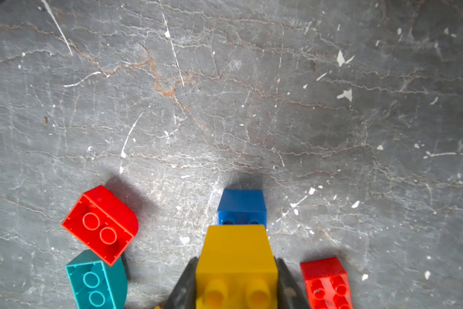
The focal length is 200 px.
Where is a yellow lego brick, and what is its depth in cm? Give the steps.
Pixel: (237, 274)
Opposite edges: (195, 278), (277, 278)
Apparent size = 277 - 195 = 82 px
Real size ≈ 3.0 cm
Depth = focal length × real size / apparent size = 200 × 3.0 / 82 = 7.3 cm
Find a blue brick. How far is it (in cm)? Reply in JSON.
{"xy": [97, 280], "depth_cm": 16.0}
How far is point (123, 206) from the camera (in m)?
0.162
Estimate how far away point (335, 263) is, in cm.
16.3
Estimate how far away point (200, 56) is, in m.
0.149
